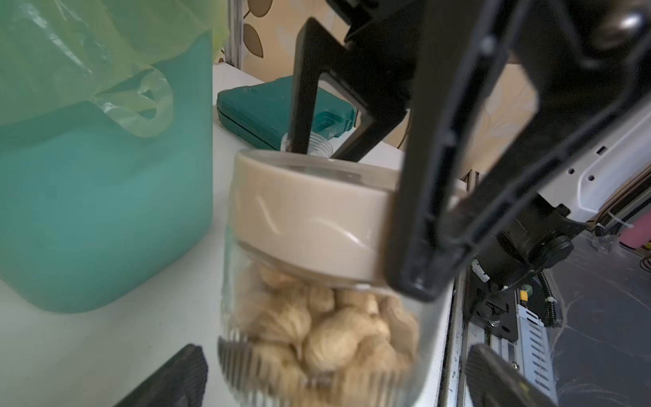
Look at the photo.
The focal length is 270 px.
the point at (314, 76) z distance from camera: 137 millimetres
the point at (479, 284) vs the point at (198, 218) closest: The point at (198, 218)
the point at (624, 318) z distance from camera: 405 millimetres
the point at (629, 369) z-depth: 343 millimetres
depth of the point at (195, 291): 297 millimetres
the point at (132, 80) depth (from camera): 138 millimetres
